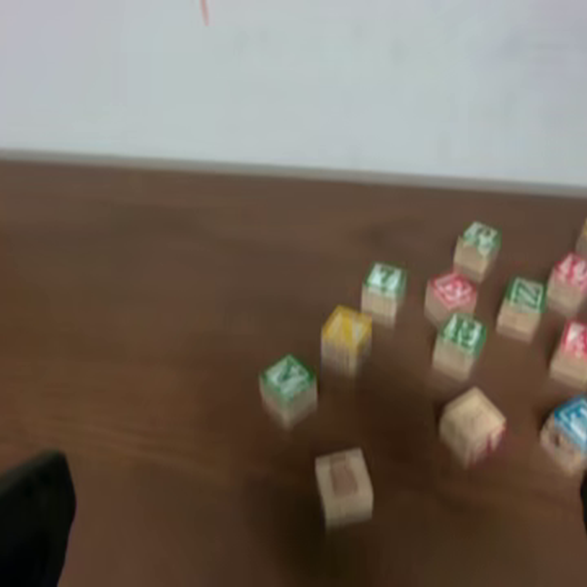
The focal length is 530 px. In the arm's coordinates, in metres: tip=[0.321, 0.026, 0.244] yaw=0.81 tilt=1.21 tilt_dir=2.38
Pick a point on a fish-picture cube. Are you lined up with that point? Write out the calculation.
Fish-picture cube: pixel (578, 431)
Going straight down, the gripper lands: below the picture
Gap right in the picture ≈ 0.167 m
Gap up in the picture ≈ 0.130 m
Picture right, in the arm's axes = (cos(yaw), sin(yaw)) = (cos(0.81), sin(0.81)) = (0.689, 0.724)
Picture up, in the arm's axes = (-sin(yaw), cos(yaw)) = (-0.724, 0.689)
Move = gap right × picture right + gap up × picture up = 0.167 × (0.689, 0.724) + 0.130 × (-0.724, 0.689) = (0.021, 0.210) m
Goal = tip + move = (0.321, 0.026) + (0.021, 0.210) = (0.342, 0.236) m
Distance to move = √(0.021² + 0.210²) = 0.211 m
Lined up (within 0.02 m)? 0.211 ≥ 0.02, so no
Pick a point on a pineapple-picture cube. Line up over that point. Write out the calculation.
Pineapple-picture cube: pixel (476, 250)
Going straight down, the gripper lands: below the picture
Gap right in the picture ≈ 0.133 m
Gap up in the picture ≈ 0.302 m
Picture right, in the arm's axes = (cos(yaw), sin(yaw)) = (cos(0.81), sin(0.81)) = (0.689, 0.724)
Picture up, in the arm's axes = (-sin(yaw), cos(yaw)) = (-0.724, 0.689)
Move = gap right × picture right + gap up × picture up = 0.133 × (0.689, 0.724) + 0.302 × (-0.724, 0.689) = (-0.127, 0.304) m
Goal = tip + move = (0.321, 0.026) + (-0.127, 0.304) = (0.194, 0.330) m
Distance to move = √((-0.127)² + 0.304²) = 0.329 m
Lined up before moving (within 0.02 m)? 0.329 ≥ 0.02, so no
